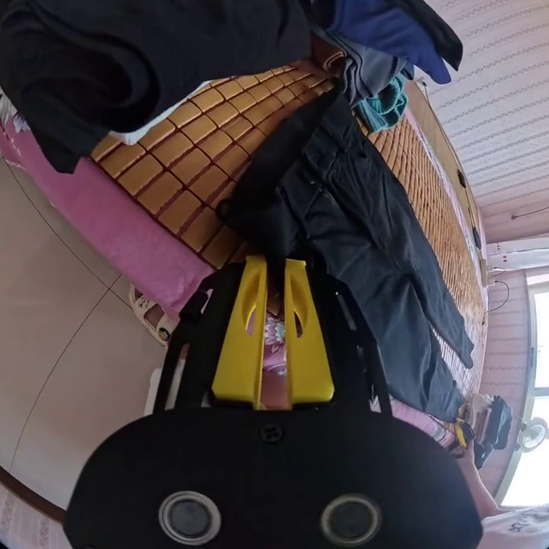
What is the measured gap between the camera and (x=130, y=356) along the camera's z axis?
54.7 centimetres

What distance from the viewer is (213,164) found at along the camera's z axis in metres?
0.20

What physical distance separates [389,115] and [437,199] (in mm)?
370

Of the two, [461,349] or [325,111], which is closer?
[325,111]

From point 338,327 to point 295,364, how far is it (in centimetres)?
2.2

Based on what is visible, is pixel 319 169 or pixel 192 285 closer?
pixel 192 285

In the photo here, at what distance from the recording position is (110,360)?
516 millimetres

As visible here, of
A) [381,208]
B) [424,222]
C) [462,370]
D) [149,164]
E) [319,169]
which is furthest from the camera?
[462,370]

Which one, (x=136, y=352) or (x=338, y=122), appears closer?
(x=338, y=122)

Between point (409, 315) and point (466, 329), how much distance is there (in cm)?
67.8

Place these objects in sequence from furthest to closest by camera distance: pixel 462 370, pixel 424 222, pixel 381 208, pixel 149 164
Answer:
pixel 462 370, pixel 424 222, pixel 381 208, pixel 149 164

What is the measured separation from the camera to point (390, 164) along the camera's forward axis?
1.367 feet

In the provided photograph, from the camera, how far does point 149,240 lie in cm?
17.0

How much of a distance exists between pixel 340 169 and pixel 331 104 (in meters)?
0.12

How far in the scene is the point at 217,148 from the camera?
200 millimetres

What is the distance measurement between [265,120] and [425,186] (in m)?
0.57

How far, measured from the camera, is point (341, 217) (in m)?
0.26

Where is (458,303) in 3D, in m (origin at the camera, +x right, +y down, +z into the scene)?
(0.647, 0.116, 0.639)

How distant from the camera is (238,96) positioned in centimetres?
21.8

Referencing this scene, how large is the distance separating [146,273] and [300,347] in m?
0.16

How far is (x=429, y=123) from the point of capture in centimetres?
86.4

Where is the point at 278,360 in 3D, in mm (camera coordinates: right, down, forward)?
(4, 92, 233)

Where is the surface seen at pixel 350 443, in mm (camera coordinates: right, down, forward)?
(18, 42, 46)
